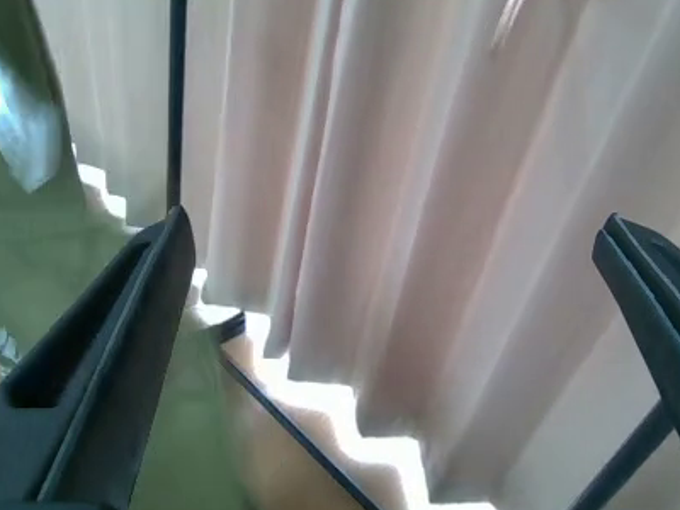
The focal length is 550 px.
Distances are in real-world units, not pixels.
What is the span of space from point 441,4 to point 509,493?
2.542 ft

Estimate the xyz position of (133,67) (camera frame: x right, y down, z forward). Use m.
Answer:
(-0.382, -0.348, 1.038)

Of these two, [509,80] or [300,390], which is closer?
[509,80]

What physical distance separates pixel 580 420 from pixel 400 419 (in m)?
0.330

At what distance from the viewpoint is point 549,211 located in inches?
26.22

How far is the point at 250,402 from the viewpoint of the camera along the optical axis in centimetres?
105.2

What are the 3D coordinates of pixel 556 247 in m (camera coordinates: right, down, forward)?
(0.270, -0.009, 0.681)

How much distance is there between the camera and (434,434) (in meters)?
0.985

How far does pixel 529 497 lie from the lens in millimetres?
902

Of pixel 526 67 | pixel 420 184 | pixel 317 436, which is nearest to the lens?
pixel 526 67

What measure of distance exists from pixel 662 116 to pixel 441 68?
257mm

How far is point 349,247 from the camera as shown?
2.870 feet

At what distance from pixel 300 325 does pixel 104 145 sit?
57.0 centimetres

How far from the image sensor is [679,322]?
140mm

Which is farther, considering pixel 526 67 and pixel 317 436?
pixel 317 436

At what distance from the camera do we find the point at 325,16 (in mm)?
727

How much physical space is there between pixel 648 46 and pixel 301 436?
81.2 centimetres

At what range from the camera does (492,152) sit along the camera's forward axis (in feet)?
2.144

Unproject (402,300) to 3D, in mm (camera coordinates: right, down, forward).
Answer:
(98, 71, 872)

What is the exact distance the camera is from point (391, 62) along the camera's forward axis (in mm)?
675

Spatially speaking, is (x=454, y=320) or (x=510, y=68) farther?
(x=454, y=320)

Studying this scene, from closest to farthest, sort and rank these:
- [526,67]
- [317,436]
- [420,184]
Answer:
[526,67]
[420,184]
[317,436]

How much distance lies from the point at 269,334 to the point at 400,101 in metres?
0.574
